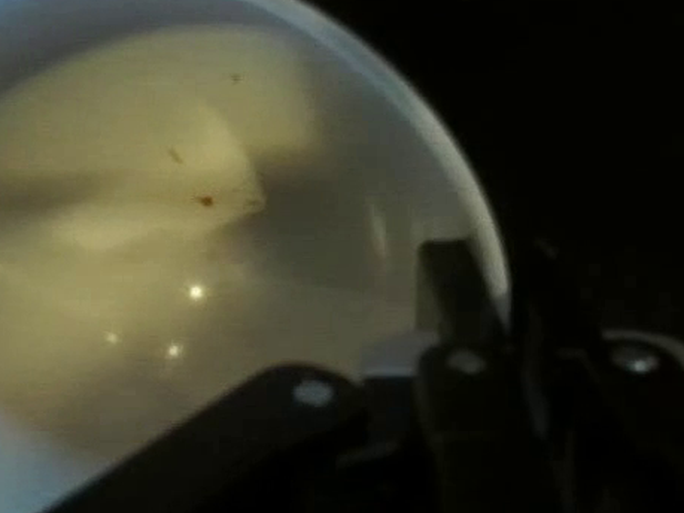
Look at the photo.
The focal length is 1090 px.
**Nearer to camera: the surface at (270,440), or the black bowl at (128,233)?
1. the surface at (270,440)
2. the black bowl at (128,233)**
1

